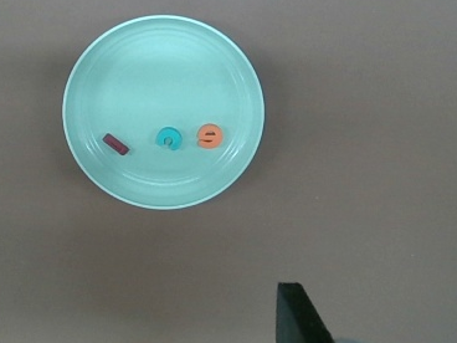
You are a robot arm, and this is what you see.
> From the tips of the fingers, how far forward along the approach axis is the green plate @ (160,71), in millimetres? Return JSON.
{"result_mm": 325}
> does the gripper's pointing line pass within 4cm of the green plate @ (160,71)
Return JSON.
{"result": false}
